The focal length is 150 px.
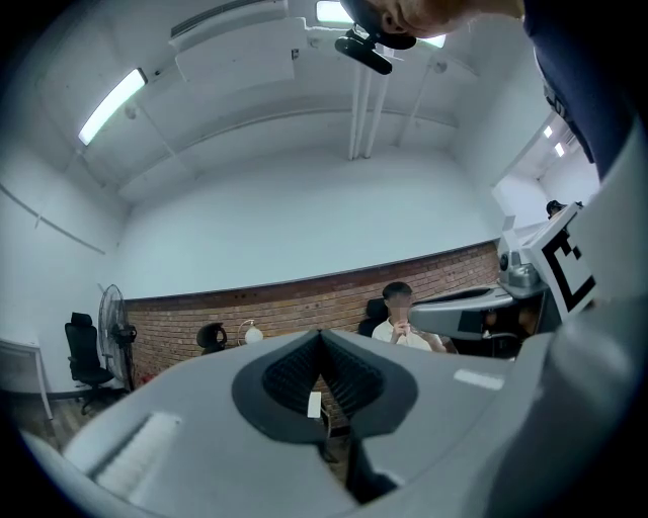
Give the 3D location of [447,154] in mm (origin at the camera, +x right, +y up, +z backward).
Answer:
(2150, 1768, -1881)

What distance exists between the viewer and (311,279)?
4.412ft

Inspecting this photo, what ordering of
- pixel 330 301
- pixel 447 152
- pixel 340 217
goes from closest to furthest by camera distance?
1. pixel 330 301
2. pixel 340 217
3. pixel 447 152

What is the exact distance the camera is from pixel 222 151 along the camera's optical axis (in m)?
1.58

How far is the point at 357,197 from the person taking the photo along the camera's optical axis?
58.77 inches

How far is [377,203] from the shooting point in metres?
1.47

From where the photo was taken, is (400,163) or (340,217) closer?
(340,217)

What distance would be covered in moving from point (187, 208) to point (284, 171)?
1.30 m

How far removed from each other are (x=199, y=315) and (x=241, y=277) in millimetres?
654

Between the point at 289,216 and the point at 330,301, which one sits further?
the point at 289,216

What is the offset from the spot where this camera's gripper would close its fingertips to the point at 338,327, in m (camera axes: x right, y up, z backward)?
(0.138, -0.528, -1.093)

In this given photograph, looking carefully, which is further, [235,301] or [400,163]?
[400,163]

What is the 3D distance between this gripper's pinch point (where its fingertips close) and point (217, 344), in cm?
117.2

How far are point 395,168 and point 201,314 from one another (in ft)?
8.99

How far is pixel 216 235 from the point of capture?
1370mm

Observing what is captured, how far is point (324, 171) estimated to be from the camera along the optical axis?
163.7 cm

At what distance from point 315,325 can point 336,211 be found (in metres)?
1.04

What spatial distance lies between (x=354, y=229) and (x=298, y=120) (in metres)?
1.51

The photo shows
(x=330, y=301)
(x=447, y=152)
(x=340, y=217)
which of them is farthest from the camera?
(x=447, y=152)

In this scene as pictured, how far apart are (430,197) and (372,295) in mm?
1362

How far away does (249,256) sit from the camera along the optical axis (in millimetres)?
1283

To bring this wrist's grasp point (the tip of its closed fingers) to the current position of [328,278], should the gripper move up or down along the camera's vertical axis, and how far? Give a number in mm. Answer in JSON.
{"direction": "down", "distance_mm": 136}

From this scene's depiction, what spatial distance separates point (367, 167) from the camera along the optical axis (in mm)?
1666

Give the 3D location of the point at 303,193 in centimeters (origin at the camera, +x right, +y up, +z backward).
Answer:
(-18.5, 66.2, -151.6)

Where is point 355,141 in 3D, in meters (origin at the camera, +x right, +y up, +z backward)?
(0.401, 1.344, -1.497)

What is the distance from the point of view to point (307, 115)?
1.44m

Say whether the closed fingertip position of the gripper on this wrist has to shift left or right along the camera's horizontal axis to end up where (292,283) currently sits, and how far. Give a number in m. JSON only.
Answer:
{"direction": "left", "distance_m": 0.265}
